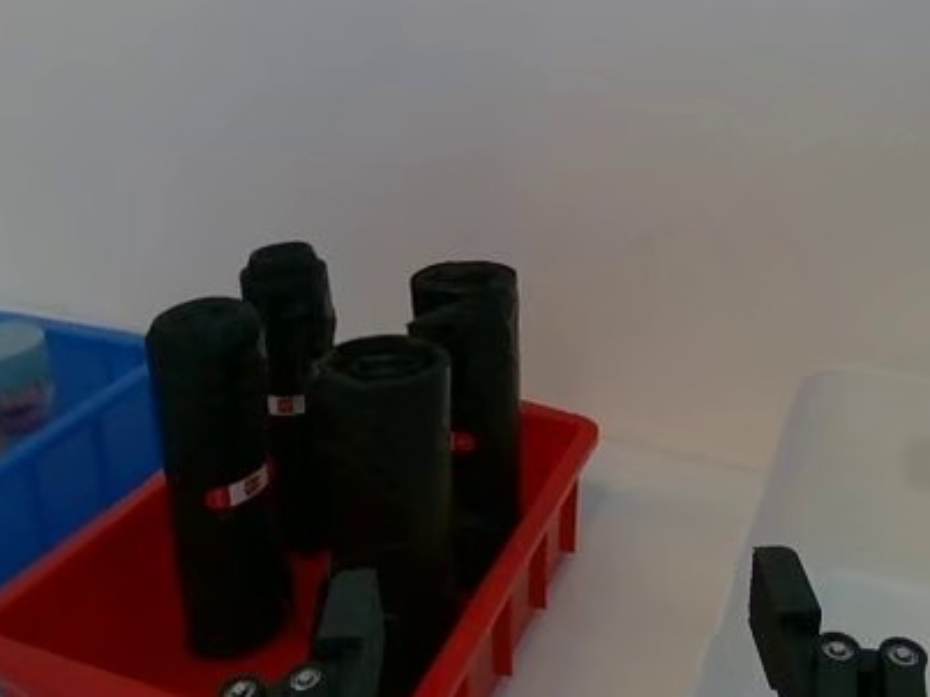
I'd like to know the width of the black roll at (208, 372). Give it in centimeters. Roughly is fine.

4 cm.

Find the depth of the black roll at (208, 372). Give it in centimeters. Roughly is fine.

34 cm.

